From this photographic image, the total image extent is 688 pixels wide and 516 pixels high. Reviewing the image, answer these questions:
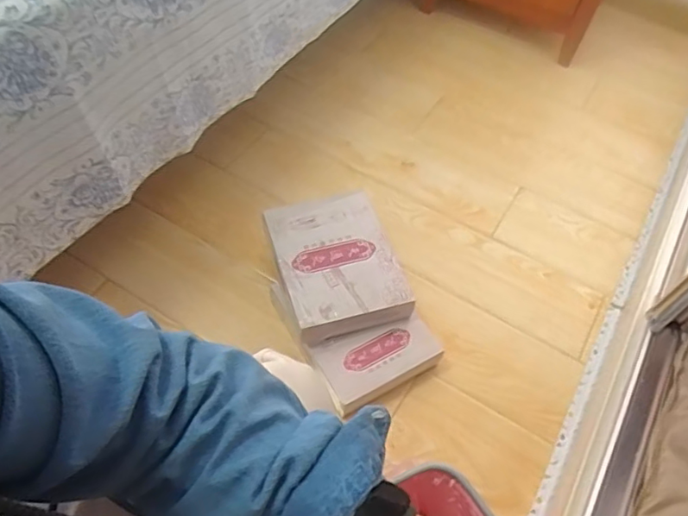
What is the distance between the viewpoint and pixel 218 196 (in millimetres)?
1223

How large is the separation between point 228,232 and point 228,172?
16.2 cm

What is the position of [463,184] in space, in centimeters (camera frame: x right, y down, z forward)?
(27.0, -16.7, 129.6)

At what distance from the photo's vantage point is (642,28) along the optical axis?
5.747 feet

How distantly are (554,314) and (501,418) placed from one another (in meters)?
0.253

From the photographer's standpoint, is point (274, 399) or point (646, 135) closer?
point (274, 399)

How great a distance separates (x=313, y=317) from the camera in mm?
924

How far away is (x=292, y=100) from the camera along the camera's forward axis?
135.6cm

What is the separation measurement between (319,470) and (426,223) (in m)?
0.932

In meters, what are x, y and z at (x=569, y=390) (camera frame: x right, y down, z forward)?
(0.403, 0.238, 1.020)

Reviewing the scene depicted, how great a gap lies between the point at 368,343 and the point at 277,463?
62.9 centimetres

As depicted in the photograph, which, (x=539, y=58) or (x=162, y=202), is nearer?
(x=162, y=202)

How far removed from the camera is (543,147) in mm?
1411

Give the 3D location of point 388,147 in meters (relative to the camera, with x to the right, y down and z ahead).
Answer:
(0.103, -0.261, 1.344)

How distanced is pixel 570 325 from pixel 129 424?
0.952 m

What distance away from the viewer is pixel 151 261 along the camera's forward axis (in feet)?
3.734

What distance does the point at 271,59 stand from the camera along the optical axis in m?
1.161

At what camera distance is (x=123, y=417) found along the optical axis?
321 millimetres

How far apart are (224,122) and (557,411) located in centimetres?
91.4

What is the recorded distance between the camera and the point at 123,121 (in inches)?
34.10

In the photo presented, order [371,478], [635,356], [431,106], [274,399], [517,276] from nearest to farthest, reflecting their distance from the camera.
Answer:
1. [371,478]
2. [274,399]
3. [635,356]
4. [517,276]
5. [431,106]

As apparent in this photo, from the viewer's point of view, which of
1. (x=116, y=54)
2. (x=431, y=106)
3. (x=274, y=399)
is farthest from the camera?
(x=431, y=106)

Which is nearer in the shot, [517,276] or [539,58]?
[517,276]
